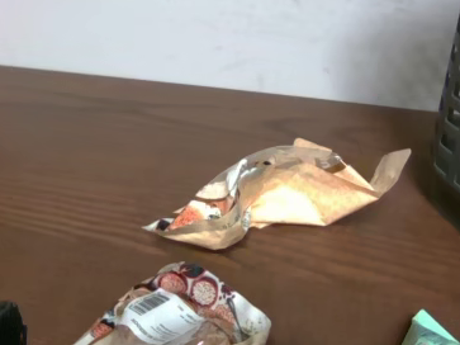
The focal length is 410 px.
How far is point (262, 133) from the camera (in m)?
0.506
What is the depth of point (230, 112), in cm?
55.3
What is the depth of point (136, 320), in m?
0.243
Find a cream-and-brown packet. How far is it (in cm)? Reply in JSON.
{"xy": [293, 185], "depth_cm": 35.1}
